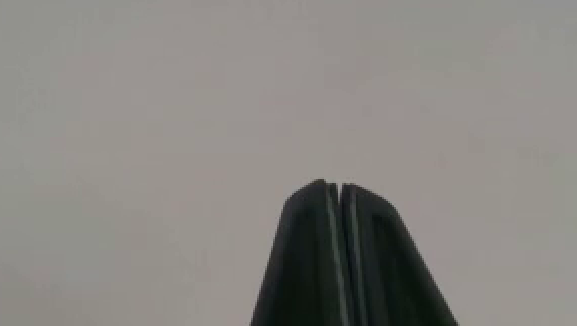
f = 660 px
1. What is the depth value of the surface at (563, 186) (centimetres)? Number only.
39.5
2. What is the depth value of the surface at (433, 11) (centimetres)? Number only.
51.9
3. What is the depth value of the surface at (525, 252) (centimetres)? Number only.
36.0
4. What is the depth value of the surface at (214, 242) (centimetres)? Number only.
36.5
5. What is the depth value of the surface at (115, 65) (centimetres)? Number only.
47.1
